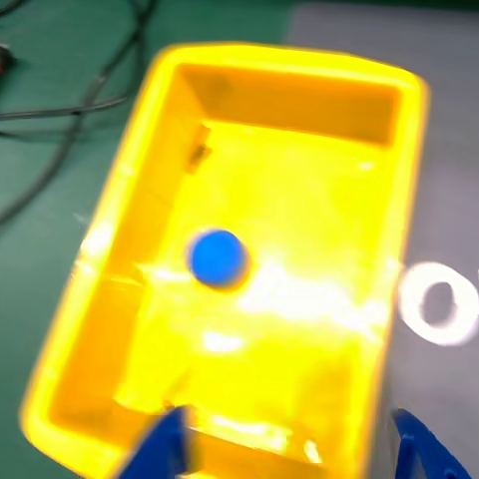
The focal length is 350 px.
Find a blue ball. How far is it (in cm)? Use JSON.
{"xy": [217, 254], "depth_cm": 19.0}
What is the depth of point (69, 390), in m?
0.169
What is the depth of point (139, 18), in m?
0.253
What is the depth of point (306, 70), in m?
0.170
